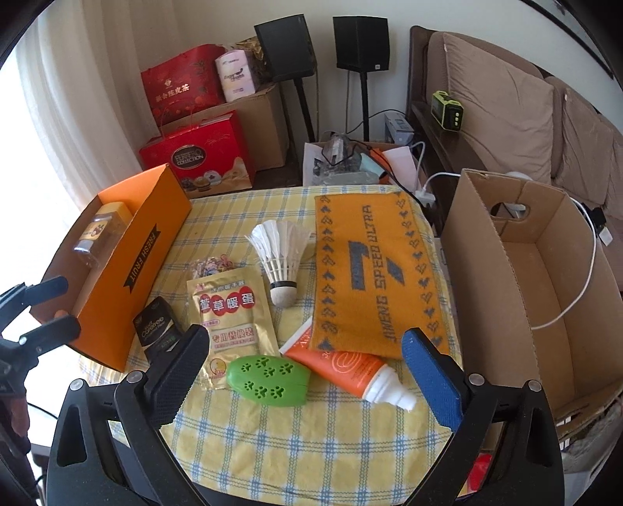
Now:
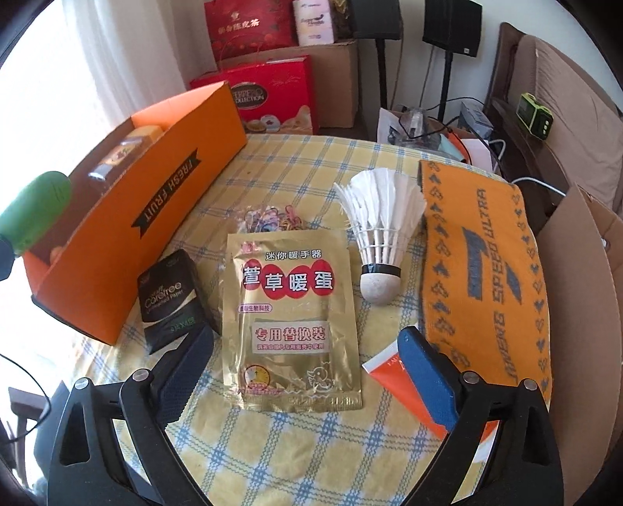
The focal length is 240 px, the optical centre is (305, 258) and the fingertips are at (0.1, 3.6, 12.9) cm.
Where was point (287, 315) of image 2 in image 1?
[229, 324]
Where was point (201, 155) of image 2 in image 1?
[160, 227]
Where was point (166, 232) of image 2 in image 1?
[146, 287]
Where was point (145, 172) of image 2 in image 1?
[126, 249]
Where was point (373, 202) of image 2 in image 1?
[266, 244]
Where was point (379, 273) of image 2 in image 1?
[278, 287]
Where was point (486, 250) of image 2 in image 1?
[367, 253]
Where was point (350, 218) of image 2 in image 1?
[258, 255]
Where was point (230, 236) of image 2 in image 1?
[188, 282]
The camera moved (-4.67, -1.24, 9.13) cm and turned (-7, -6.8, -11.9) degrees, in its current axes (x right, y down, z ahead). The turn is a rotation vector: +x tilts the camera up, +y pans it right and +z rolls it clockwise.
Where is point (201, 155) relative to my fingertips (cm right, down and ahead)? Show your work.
In image 1: (160, 227)
Lens distortion: too large to triangulate
Estimated depth ≈ 21.3 cm
Right of the camera ≈ -10.6 cm
Down from the camera ≈ -10.6 cm
From the fingertips = (right, down, depth) - fingertips = (-10.6, -10.6, 21.3) - (0.1, 3.6, 12.9) = (-10.7, -14.2, 8.4) cm
Between the fingers? no
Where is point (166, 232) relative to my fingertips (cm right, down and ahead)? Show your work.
In image 1: (146, 287)
Lens distortion: too large to triangulate
Estimated depth ≈ 20.0 cm
Right of the camera ≈ -13.2 cm
Down from the camera ≈ -2.4 cm
From the fingertips = (right, down, depth) - fingertips = (-13.2, -2.4, 20.0) - (0.1, 3.6, 12.9) = (-13.3, -6.0, 7.1) cm
Between the fingers? no
